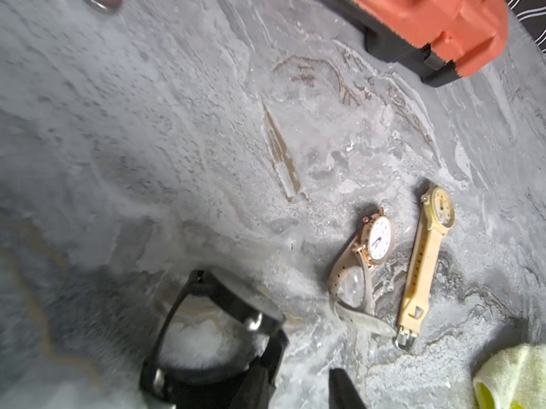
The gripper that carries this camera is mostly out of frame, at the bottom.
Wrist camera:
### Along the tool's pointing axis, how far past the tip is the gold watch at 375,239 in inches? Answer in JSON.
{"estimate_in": 3.6}

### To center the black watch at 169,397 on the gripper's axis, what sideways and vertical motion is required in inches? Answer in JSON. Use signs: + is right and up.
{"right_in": -2.0, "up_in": -0.4}

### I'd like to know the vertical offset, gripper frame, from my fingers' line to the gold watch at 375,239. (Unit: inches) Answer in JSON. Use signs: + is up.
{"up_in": 0.2}

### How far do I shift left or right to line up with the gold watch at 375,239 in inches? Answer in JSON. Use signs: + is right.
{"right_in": 1.9}

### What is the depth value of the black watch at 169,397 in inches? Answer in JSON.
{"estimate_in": 4.1}

